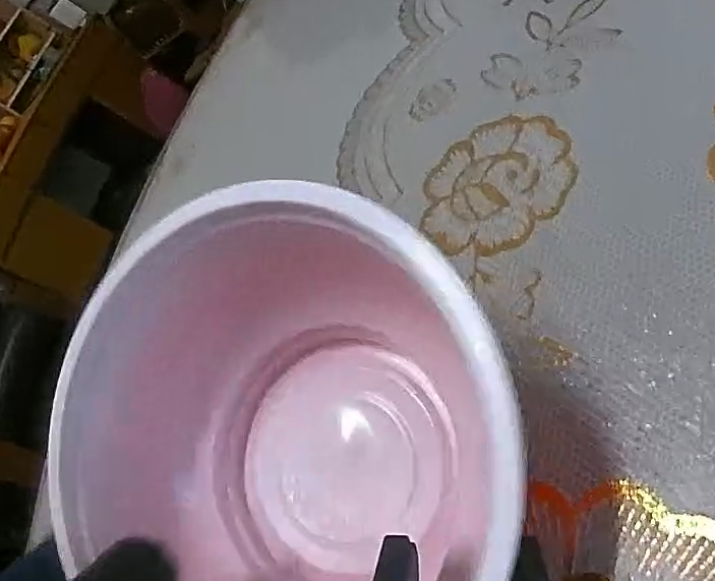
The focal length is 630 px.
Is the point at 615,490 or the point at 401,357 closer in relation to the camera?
the point at 615,490

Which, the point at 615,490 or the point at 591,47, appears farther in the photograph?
the point at 591,47

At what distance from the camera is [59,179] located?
8.842ft

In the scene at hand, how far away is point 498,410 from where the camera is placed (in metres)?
0.098

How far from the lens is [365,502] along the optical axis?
150 mm

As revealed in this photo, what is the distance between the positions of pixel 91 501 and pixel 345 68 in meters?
0.231

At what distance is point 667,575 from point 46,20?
3.191 m

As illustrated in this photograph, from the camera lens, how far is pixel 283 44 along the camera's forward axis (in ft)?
1.225

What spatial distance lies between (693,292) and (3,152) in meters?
2.803

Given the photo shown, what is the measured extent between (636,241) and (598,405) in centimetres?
4.5

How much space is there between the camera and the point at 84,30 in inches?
95.91

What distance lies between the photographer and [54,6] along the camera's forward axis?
2466 mm

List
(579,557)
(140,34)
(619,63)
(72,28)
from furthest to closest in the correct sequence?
(72,28), (140,34), (619,63), (579,557)

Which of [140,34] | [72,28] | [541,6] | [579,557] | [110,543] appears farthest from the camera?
[72,28]

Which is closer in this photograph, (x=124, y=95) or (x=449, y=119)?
(x=449, y=119)

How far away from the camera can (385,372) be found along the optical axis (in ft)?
0.503

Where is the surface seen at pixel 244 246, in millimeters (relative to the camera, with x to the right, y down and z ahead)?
(-26, -10, 141)

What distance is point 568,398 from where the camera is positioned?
142 millimetres

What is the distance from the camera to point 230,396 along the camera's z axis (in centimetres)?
16.2

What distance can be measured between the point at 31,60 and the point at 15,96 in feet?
0.731

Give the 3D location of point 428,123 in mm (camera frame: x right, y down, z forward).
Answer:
(25, -63, 231)

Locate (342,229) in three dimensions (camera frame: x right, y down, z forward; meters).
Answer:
(-0.003, -0.012, 0.124)

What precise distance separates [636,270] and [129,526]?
0.146 meters
